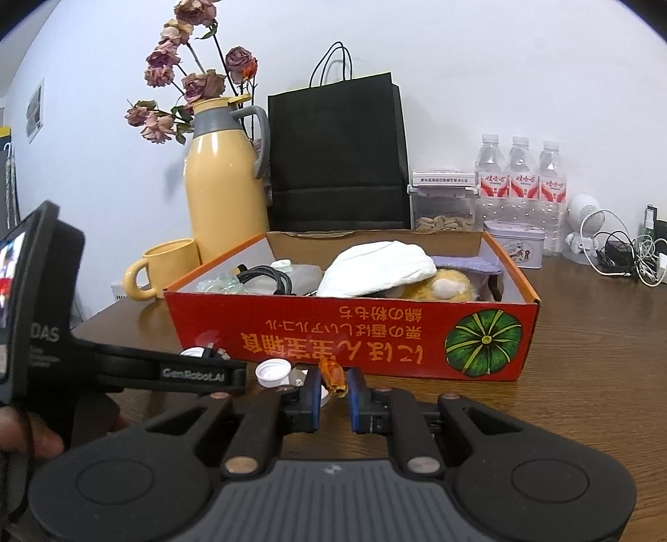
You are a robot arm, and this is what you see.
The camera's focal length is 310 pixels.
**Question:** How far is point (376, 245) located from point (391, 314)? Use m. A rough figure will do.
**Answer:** About 0.12 m

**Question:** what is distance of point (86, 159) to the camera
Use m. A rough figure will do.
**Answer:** About 0.88 m

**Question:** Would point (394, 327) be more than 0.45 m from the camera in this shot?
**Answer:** No

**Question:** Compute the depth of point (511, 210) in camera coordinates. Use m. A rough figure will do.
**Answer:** About 0.48 m

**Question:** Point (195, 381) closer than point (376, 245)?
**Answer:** Yes

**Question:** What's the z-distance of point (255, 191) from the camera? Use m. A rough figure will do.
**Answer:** About 0.48 m

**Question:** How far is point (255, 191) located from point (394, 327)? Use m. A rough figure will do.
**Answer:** About 0.37 m

